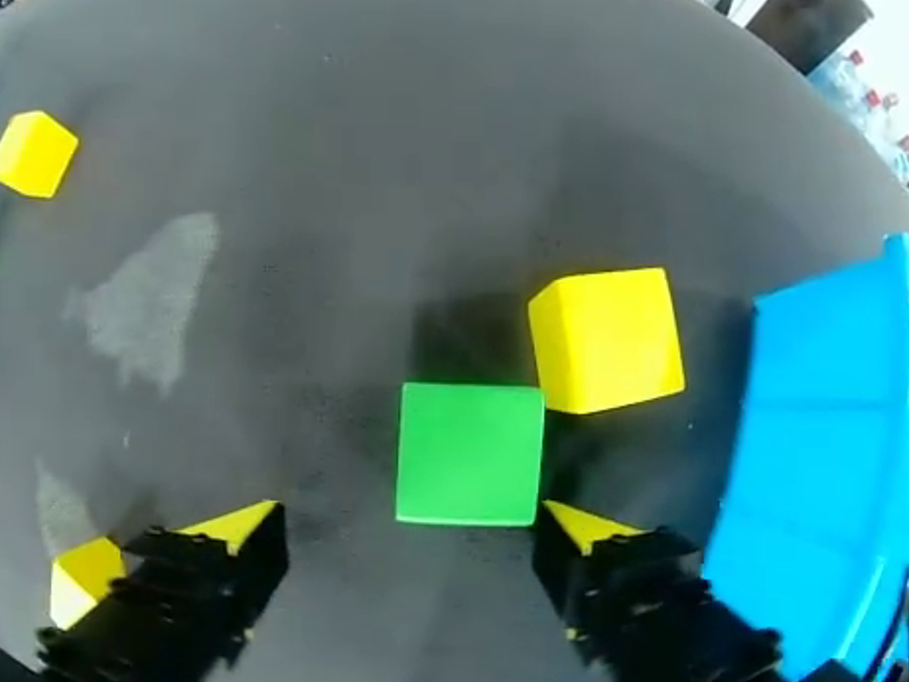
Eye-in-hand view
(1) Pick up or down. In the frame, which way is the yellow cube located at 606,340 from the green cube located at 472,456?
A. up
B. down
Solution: A
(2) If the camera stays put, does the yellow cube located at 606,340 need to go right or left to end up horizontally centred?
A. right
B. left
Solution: B
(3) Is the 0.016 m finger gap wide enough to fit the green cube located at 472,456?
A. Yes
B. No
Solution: B
